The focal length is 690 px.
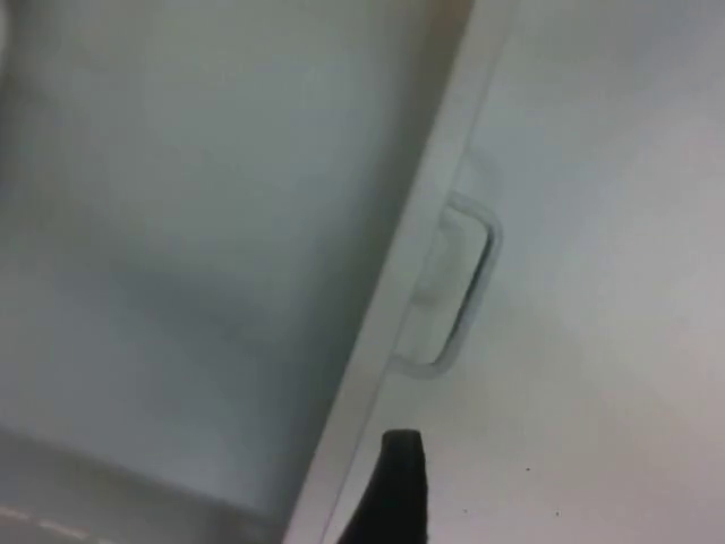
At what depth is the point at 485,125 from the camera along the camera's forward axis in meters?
0.289

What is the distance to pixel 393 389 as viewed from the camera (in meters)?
0.296

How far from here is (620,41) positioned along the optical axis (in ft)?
0.931

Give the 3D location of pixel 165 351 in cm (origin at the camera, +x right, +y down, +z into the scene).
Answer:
(-8.6, 2.9, 29.8)

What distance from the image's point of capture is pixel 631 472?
29.2 cm

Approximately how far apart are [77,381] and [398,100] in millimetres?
181

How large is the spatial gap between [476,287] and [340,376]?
0.069 metres

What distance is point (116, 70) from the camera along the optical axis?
285 millimetres

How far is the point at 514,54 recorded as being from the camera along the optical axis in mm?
287

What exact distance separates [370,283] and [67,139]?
137 mm

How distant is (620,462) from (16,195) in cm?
26.8

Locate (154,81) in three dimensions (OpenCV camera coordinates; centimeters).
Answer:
(-8.8, -8.4, 29.0)

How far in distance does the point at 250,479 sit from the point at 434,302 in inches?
4.34

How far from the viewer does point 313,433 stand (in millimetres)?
296

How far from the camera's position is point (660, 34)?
28.3 cm

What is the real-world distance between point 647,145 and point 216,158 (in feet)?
0.584

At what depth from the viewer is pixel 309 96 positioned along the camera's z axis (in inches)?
11.54

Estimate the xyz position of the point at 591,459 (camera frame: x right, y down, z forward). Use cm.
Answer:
(9.4, 7.3, 29.3)
